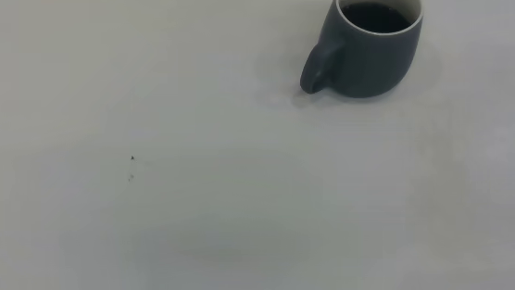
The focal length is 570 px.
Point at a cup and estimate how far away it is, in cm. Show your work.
Location: (369, 54)
Edge pixels: (315, 45), (417, 45)
Size in pixels = 417 - 315 = 102 px
True size ≈ 9.3 cm
Distance from the camera = focal length · true size / size in pixels = 570 · 9.3 / 102 = 52.0 cm
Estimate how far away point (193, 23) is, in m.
0.631
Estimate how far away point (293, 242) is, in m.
0.515
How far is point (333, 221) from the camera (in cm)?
52.3
